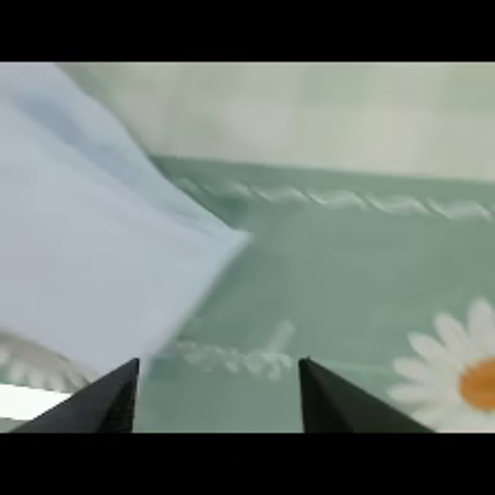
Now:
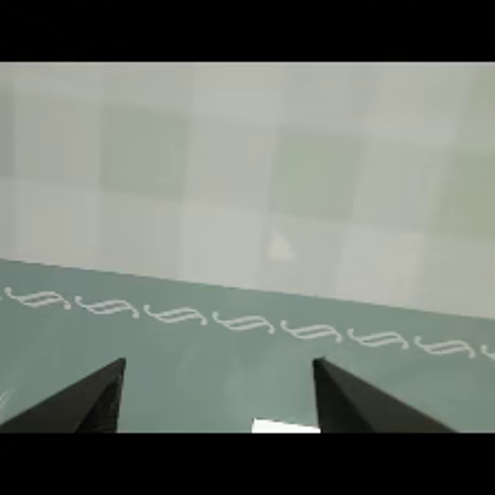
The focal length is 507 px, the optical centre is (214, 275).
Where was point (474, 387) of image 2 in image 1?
out of view
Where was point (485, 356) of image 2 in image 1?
out of view
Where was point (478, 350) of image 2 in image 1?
out of view
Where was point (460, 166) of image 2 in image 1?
out of view
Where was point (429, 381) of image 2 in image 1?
out of view
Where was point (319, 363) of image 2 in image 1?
on the gripper
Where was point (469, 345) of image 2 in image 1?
out of view
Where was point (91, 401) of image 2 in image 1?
on the gripper
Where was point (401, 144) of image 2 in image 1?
out of view
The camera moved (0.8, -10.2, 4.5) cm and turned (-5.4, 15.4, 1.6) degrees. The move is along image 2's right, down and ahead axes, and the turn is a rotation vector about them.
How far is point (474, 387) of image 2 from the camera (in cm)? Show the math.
Match in image 1: out of view, so can't triangulate
Estimated depth: about 27.7 cm
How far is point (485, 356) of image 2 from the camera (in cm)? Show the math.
Match in image 1: out of view, so can't triangulate
Estimated depth: about 27.1 cm
